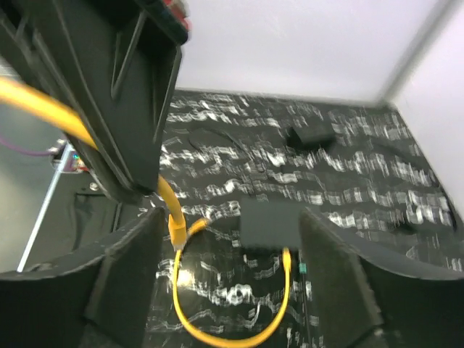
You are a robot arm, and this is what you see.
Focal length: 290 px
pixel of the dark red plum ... no dark red plum in view
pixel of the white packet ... no white packet in this image
